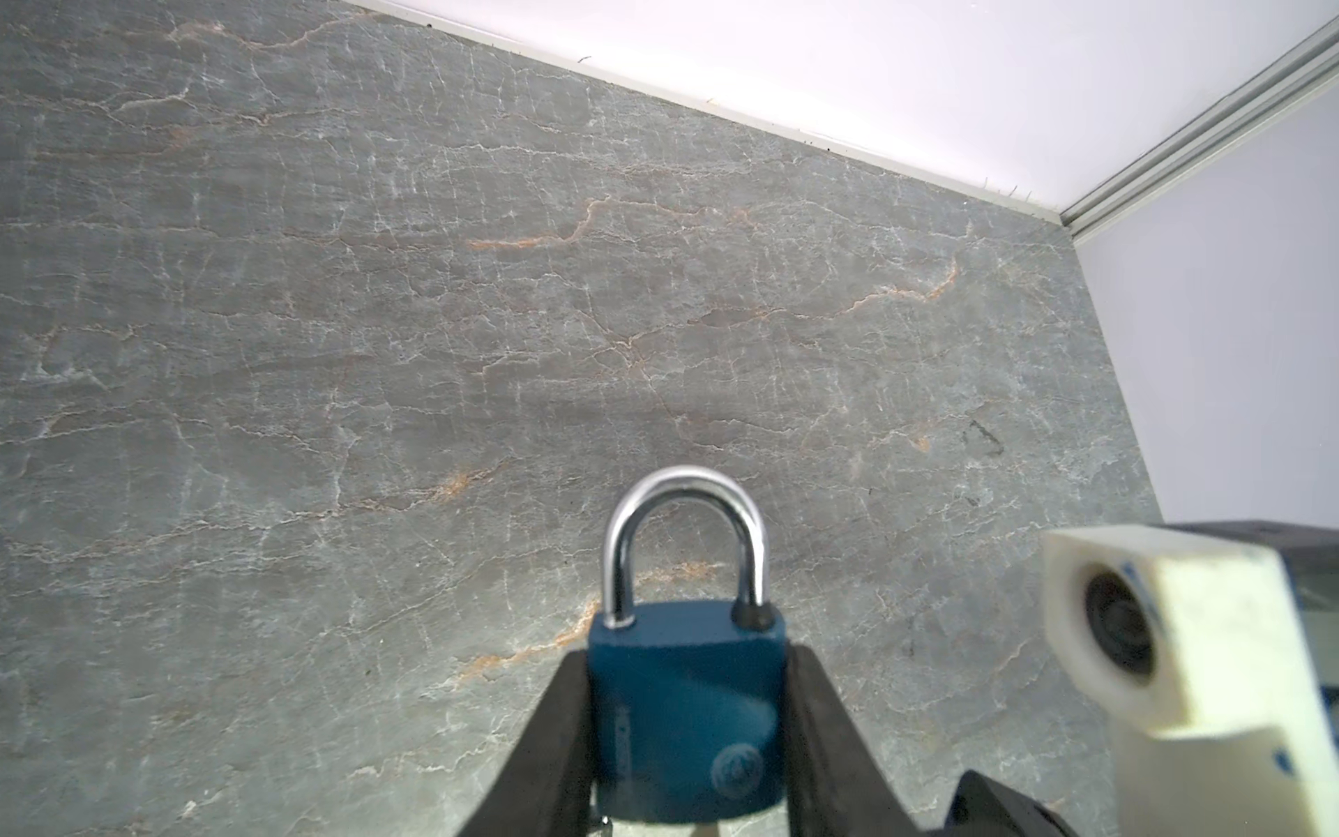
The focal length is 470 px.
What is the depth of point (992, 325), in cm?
50.4
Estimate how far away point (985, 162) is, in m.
0.573
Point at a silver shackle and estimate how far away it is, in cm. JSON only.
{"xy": [681, 480], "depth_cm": 8.6}
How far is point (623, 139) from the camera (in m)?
0.424
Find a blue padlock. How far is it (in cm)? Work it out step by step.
Pixel: (685, 664)
Edge pixels: (588, 644), (784, 644)
Span in pixels = 784 - 588 = 196 px
True span ~ 3.5 cm
Depth = focal length * true span / span in pixels = 470 * 3.5 / 196 = 8.4 cm
